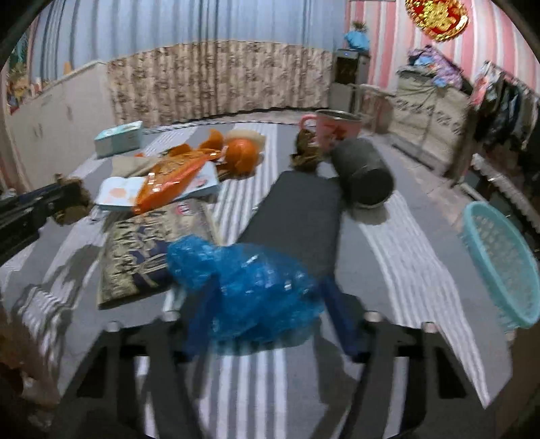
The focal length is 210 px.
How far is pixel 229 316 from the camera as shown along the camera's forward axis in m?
0.099

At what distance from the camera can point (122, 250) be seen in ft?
0.469

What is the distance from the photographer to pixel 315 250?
0.156 m

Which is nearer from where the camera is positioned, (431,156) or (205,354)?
(205,354)

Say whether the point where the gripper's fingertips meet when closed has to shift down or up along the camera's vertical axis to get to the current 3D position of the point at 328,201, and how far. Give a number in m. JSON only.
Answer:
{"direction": "up", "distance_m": 0.057}

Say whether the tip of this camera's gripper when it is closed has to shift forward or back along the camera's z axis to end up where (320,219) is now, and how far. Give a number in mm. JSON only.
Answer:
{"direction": "forward", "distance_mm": 55}

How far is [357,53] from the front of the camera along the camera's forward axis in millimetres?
1775

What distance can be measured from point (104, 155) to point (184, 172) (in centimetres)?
28.8

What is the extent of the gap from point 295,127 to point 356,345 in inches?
17.24

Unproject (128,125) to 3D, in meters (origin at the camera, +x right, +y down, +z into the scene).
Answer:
(-0.314, -0.212, 0.344)

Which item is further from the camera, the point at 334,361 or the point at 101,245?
the point at 101,245

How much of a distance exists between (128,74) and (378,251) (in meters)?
2.391

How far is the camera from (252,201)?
0.225 metres

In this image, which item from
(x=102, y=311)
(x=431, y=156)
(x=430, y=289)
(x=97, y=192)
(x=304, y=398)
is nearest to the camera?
(x=304, y=398)

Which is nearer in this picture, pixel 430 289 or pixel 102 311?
pixel 102 311

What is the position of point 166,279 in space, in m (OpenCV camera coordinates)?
(-0.078, 0.043, 0.138)

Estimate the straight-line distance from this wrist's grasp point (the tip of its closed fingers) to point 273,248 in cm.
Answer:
3.2

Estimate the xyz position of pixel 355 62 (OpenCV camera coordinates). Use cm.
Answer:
(106.7, -201.2, 189.3)

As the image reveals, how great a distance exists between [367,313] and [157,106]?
94.28 inches

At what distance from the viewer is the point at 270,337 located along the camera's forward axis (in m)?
0.108

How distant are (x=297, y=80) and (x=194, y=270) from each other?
2872 millimetres

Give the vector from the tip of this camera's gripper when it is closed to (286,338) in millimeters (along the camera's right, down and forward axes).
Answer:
(9, 38, -12)

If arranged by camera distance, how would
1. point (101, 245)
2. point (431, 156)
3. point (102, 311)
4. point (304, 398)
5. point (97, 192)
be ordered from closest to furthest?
point (304, 398) < point (102, 311) < point (101, 245) < point (97, 192) < point (431, 156)

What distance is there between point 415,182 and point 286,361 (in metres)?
0.343

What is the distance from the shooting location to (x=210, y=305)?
84 millimetres

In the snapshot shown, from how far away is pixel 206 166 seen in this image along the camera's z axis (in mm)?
230

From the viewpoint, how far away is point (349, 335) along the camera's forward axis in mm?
66
